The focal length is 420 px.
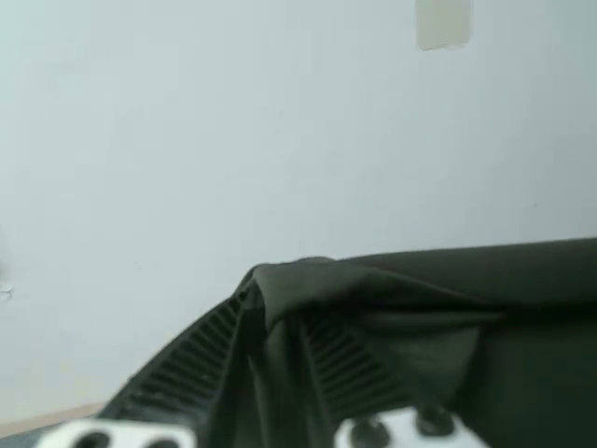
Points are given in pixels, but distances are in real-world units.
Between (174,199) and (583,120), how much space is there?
474 millimetres

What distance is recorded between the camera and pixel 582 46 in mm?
460

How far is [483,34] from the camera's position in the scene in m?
0.449

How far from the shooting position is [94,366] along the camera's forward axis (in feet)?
1.719

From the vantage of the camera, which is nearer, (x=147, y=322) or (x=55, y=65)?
(x=55, y=65)

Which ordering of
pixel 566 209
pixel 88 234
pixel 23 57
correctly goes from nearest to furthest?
pixel 23 57 → pixel 88 234 → pixel 566 209

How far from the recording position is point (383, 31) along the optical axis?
0.440 metres

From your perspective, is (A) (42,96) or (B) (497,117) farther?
(B) (497,117)

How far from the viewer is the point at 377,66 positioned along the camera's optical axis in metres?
0.450

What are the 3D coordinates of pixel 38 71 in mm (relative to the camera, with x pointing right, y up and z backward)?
(-255, 152, -417)

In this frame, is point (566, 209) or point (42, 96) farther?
point (566, 209)

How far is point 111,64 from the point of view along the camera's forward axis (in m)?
0.422

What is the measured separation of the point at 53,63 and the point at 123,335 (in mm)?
310

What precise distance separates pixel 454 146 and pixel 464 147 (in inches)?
0.45

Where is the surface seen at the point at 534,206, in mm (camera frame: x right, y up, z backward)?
(288, 22, -513)

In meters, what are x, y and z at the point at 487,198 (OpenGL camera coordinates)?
(0.228, 0.032, -0.505)

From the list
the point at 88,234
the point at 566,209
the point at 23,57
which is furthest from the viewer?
the point at 566,209

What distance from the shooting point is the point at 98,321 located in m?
0.504

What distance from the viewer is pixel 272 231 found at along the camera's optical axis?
49.3cm

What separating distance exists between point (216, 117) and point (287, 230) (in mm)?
149

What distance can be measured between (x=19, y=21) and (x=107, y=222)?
0.693 feet

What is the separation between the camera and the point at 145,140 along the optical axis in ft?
1.466

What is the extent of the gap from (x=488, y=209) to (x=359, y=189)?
16.2 centimetres
